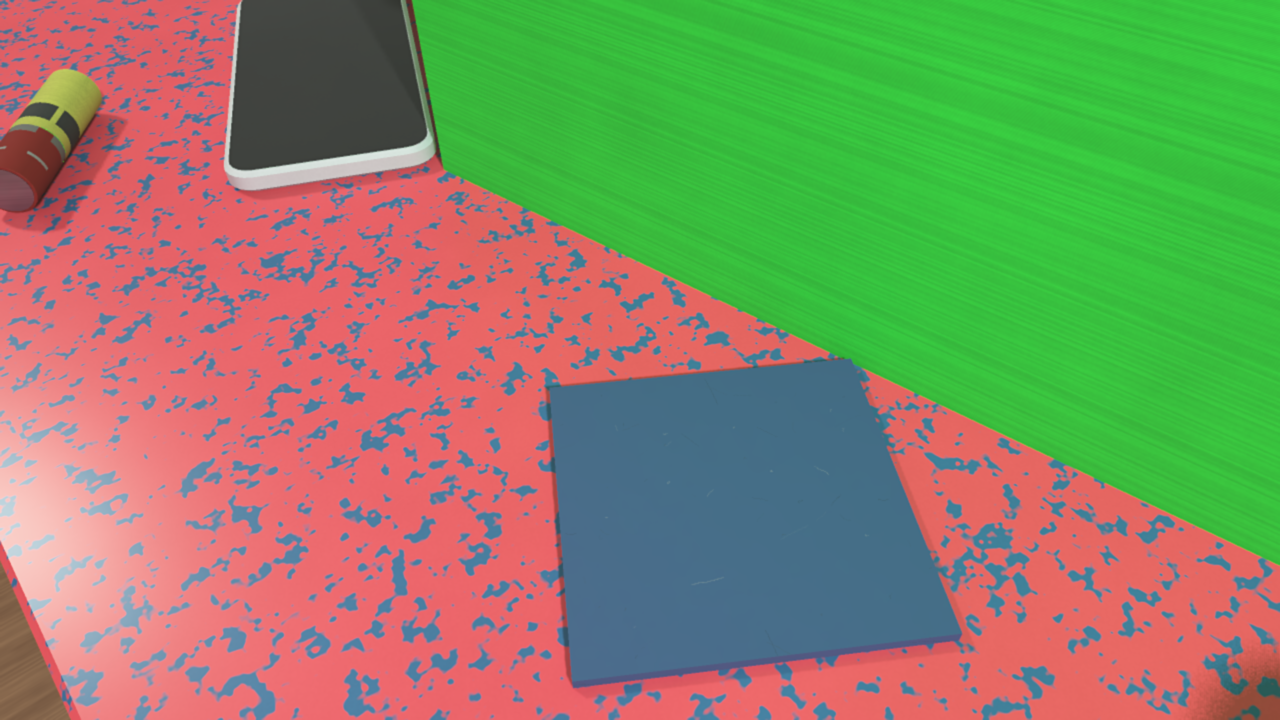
Edge to edge, how wide is the tile at (735, 525)? Reply in plain English. Just about 82mm.
Report the depth value at the tile at (735, 525). Reply in plain English. 215mm from the camera.
How much distance separates the camera from the battery? Reply in plain English. Maybe 314mm.
